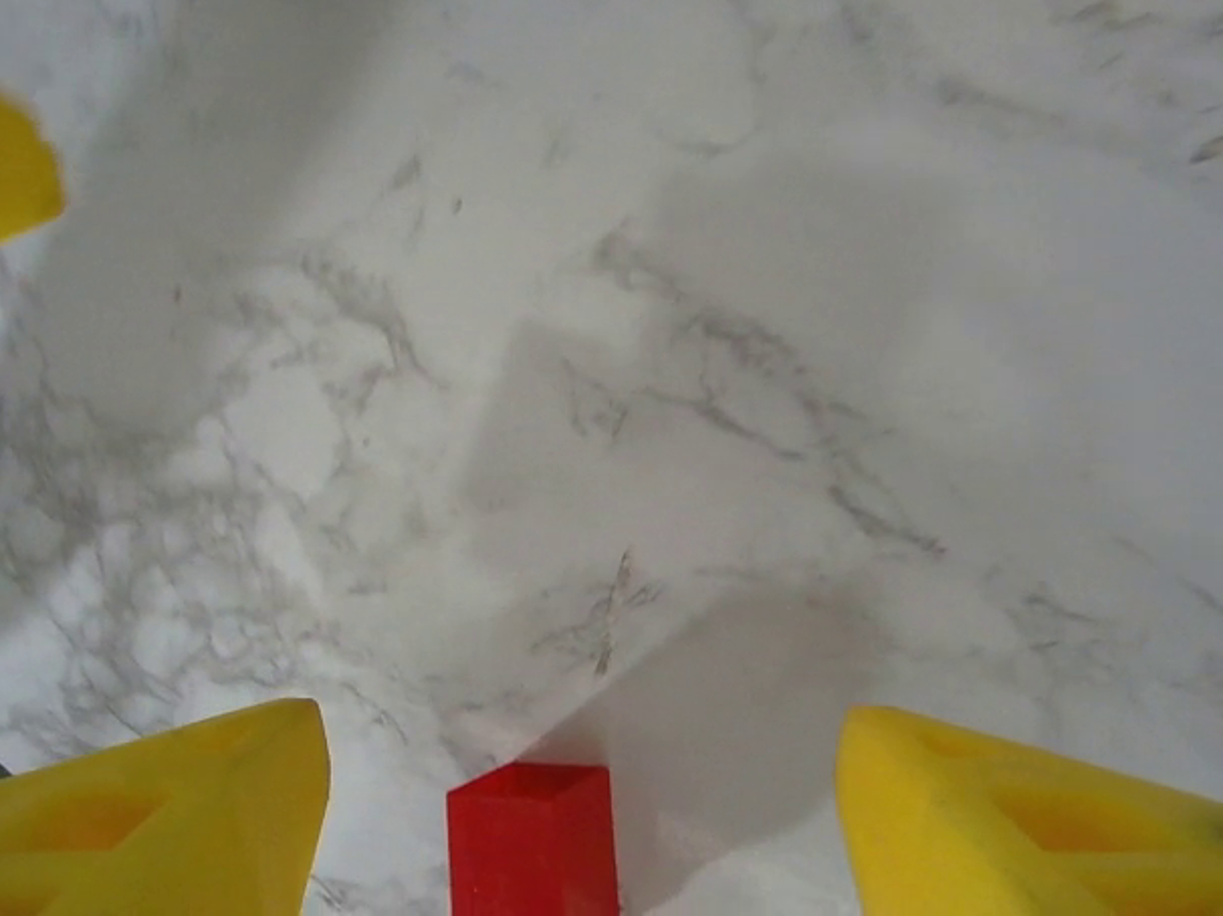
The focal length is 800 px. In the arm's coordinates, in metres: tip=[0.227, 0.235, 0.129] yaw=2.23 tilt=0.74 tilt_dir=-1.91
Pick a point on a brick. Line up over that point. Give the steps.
Brick: pixel (531, 840)
Where the gripper would land: (791, 657)
Error right in the image: about -0.056 m
Error up in the image: about -0.043 m
Image right, in the arm's axes = (cos(yaw), sin(yaw)) = (cos(2.23), sin(2.23)) = (-0.612, 0.790)
Image up, in the arm's axes = (-sin(yaw), cos(yaw)) = (-0.790, -0.612)
Move = error right * image right + error up * image up = -0.056 * (-0.612, 0.790) + (-0.043) * (-0.790, -0.612) = (0.068, -0.018) m
New position = tip + move = (0.227, 0.235) + (0.068, -0.018) = (0.295, 0.217) m
Length of the move = sqrt(0.068^2 + (-0.018)^2) = 0.070 m
Lined up to begin with (within 0.02 m)? 0.070 >= 0.02, so no
